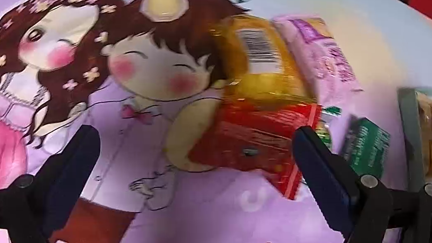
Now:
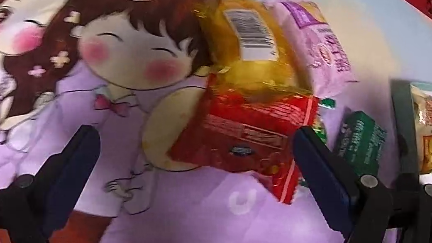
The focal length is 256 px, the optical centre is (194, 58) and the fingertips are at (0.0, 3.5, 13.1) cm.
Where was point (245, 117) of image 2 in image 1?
[254, 123]
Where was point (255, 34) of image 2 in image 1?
[262, 50]
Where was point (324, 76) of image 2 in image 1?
[328, 87]
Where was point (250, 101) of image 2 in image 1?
[259, 109]
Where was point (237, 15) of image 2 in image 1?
[247, 33]
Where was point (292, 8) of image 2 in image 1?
[299, 25]
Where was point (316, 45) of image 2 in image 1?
[320, 58]
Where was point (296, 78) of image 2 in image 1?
[302, 89]
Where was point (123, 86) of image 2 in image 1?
[148, 97]
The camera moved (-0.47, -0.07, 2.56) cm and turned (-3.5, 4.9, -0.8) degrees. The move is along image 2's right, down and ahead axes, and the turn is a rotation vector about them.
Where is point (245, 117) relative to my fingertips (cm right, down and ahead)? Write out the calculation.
Match in image 1: (254, 123)
Lens distortion: small
Without the rotation = (254, 123) rotated by (3.5, -4.9, 0.8) degrees = (230, 106)
Shift in x = 230 - 245 = -15 px
Pixels from centre = 230 - 194 = 36 px
Depth = (focal length × move right - pixels from centre × move ahead) / shift = (256 × (-0.47) - 36 × 2.56) / (-15) = (-120.32 - 92.16) / (-15) = -212.48 / (-15) = 14.2 cm
Right of the camera = (x - centre x) × depth / focal length = (245 - 194) × 14.2 / 256 = 2.8 cm
Down from the camera = (y - centre y) × depth / focal length = (117 - 58) × 14.2 / 256 = 3.3 cm
Offset = (right, down, depth) - fingertips = (2.8, 3.3, 14.2) - (0.0, 3.5, 13.1) = (2.8, -0.2, 1.1) cm
Would the fingertips close on that exact spot? maybe
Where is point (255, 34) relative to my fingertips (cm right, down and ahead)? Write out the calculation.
Match in image 1: (262, 50)
Lens distortion: small
Without the rotation = (262, 50) rotated by (3.5, -4.9, 0.8) degrees = (239, 35)
Shift in x = 239 - 255 = -16 px
Pixels from centre = 239 - 194 = 45 px
Depth = (focal length × move right - pixels from centre × move ahead) / shift = (256 × (-0.47) - 45 × 2.56) / (-16) = (-120.32 - 115.2) / (-16) = -235.52 / (-16) = 14.7 cm
Right of the camera = (x - centre x) × depth / focal length = (255 - 194) × 14.7 / 256 = 3.5 cm
Down from the camera = (y - centre y) × depth / focal length = (34 - 58) × 14.7 / 256 = -1.4 cm
Offset = (right, down, depth) - fingertips = (3.5, -1.4, 14.7) - (0.0, 3.5, 13.1) = (3.5, -4.9, 1.6) cm
Would the fingertips close on that exact spot? no
